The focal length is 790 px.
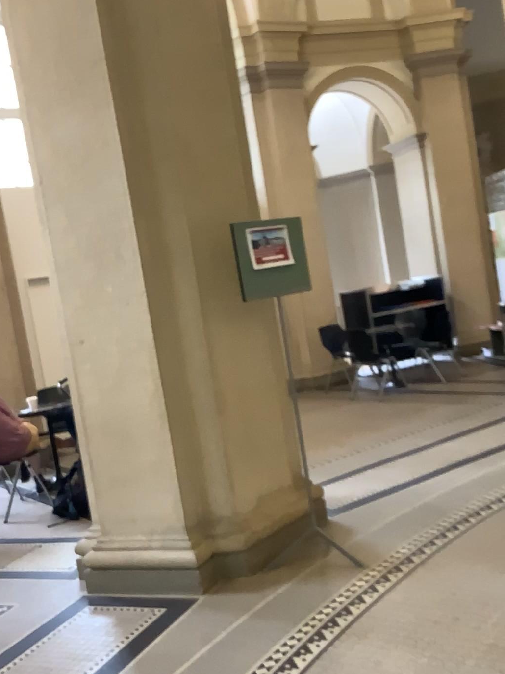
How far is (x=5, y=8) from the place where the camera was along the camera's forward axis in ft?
13.8

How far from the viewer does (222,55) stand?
446 cm

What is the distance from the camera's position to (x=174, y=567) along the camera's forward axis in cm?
403

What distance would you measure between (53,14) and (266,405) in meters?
2.32

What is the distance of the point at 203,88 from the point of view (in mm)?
4308

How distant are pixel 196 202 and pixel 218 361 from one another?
2.79 ft

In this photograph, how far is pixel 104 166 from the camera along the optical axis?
3.99 metres

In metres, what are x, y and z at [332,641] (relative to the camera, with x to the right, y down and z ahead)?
(0.33, 1.24, 3.22)

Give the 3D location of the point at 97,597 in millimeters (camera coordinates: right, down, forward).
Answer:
(-805, 1348, 4073)

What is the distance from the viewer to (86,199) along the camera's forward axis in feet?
13.3

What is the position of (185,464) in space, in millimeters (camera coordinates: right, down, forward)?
(-355, 674, 4178)

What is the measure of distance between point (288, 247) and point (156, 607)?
196cm

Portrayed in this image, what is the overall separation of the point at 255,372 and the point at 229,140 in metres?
1.31

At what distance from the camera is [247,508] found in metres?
4.31

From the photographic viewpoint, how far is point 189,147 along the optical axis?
420 centimetres

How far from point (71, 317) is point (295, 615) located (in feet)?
6.21

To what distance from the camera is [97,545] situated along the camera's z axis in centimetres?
417
